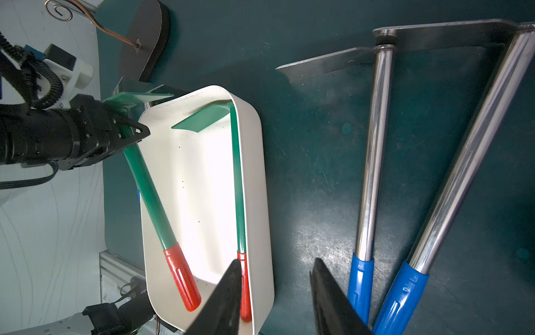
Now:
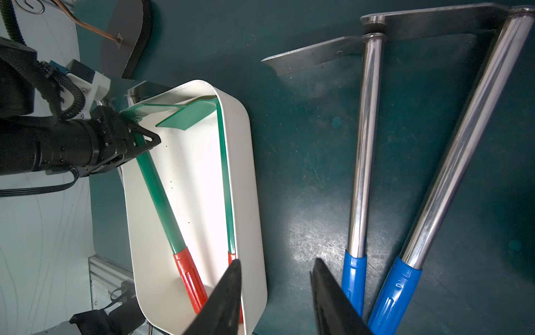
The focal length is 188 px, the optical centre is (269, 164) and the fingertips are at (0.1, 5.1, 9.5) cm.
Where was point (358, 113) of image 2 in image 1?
[368, 120]
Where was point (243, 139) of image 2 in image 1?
[255, 142]
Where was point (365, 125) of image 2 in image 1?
[374, 131]
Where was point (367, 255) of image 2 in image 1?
[375, 259]
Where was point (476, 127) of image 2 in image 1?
[485, 137]
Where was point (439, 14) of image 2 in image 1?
[449, 28]
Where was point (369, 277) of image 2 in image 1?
[376, 281]
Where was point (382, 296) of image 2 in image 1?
[388, 300]
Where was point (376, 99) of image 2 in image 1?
[386, 107]
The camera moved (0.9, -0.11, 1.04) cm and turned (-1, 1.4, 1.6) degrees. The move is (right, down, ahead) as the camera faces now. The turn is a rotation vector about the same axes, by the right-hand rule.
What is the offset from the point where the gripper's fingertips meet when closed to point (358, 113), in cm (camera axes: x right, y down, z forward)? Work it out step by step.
Same point in image 1: (368, 120)
Lens distortion: small
Without the rotation = (368, 120) rotated by (1, -1.4, -1.6) degrees = (361, 114)
Disparity in x = 361 - 358 = 3 px, too small to triangulate
Depth by eye: about 24.2 cm
Right of the camera: about 11.4 cm
Down from the camera: about -6.1 cm
From the fingertips = (right, down, depth) - fingertips = (11.4, -6.1, 24.2) - (0.1, 5.1, 9.5) = (11.3, -11.2, 14.7) cm
Between the fingers? no
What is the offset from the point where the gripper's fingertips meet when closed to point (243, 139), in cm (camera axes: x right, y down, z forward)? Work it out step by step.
Same point in image 1: (255, 142)
Lens distortion: small
Without the rotation = (255, 142) rotated by (1, -1.4, -1.6) degrees = (250, 139)
Disparity in x = 250 - 243 = 7 px, too small to triangulate
Depth by eye: about 27.4 cm
Right of the camera: about -3.8 cm
Down from the camera: about -3.4 cm
From the fingertips = (right, down, depth) - fingertips = (-3.8, -3.4, 27.4) - (0.1, 5.1, 9.5) = (-3.9, -8.5, 17.9) cm
Between the fingers? no
